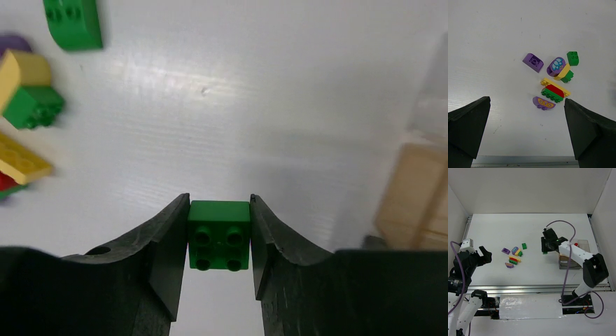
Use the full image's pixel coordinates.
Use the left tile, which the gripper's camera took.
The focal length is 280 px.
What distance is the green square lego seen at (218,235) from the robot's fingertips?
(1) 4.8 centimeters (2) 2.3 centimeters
2
